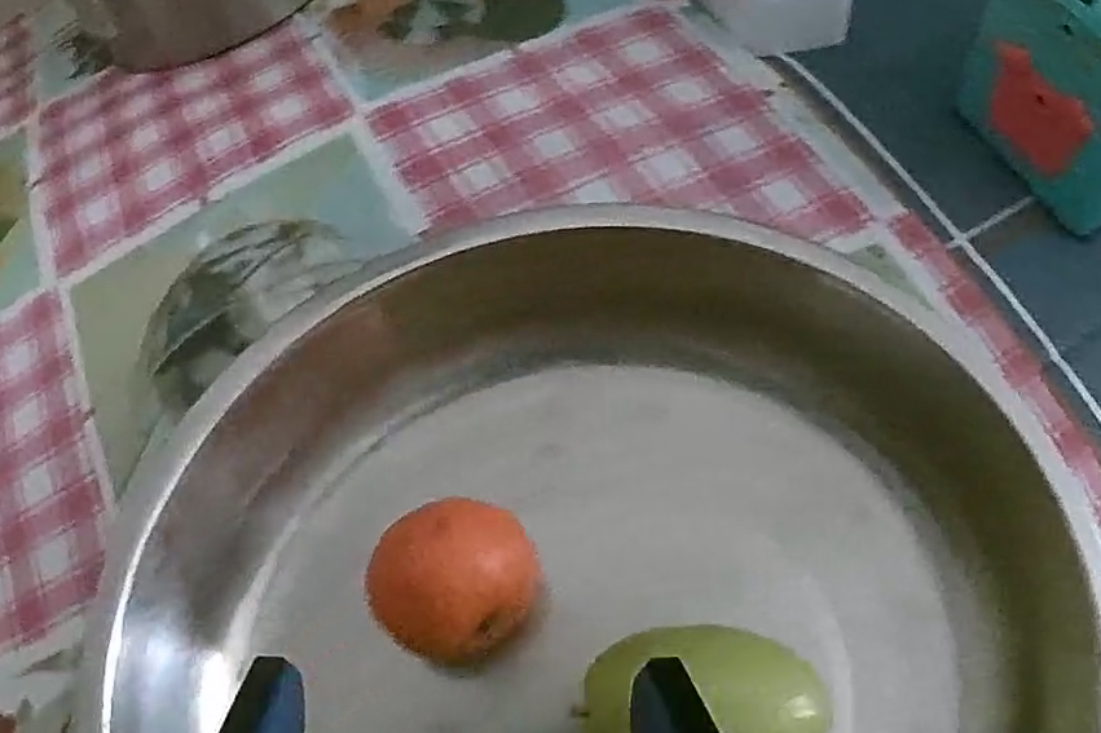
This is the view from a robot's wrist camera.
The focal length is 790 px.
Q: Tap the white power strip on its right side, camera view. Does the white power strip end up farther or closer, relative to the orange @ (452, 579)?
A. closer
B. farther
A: A
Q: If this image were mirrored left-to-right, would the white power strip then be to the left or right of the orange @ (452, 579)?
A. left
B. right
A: A
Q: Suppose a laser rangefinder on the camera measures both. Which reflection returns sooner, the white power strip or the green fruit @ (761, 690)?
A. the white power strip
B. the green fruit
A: B
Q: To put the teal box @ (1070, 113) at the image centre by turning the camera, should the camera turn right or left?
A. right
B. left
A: A
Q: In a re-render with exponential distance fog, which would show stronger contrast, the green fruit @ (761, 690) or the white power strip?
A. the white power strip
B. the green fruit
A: B
